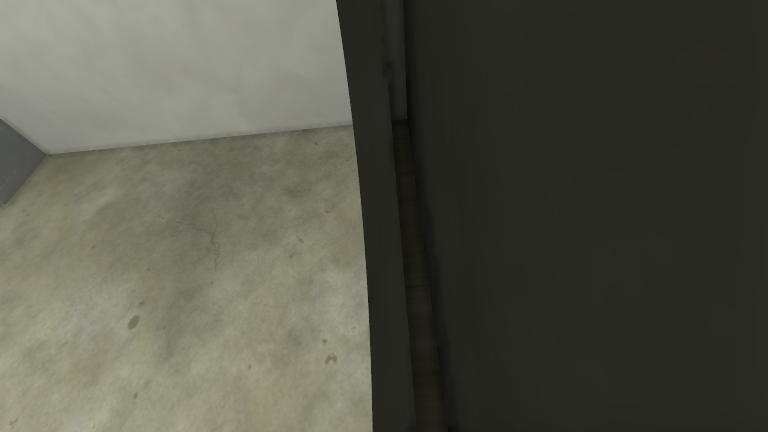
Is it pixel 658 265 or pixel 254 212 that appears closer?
pixel 658 265

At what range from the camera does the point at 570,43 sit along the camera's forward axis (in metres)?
0.168

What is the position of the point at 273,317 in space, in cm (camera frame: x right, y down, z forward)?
(-45.4, 41.7, 130.3)

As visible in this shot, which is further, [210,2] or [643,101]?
[210,2]

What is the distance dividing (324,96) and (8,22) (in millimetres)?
1434

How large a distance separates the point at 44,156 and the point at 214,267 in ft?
5.458

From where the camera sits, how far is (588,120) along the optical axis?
0.519ft

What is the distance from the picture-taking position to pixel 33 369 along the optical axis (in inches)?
49.87

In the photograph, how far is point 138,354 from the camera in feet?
4.148

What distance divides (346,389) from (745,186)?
48.53 inches

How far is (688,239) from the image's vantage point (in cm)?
10.8

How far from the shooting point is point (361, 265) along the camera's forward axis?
1.406m

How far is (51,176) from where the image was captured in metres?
1.948

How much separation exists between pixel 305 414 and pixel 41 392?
3.431ft

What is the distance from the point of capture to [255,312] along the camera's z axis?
1323 mm

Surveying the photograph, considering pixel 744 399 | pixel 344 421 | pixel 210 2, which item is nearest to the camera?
pixel 744 399

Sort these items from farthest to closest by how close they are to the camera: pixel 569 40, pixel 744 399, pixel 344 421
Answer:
pixel 344 421, pixel 569 40, pixel 744 399

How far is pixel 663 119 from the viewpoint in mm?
114

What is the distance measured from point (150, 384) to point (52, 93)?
1693 mm

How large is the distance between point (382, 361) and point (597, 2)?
0.617ft

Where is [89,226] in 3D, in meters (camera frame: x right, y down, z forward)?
(-1.562, 0.056, 1.683)

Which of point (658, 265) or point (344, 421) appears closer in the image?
point (658, 265)

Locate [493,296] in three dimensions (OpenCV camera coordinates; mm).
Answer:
(123, 91, 357)
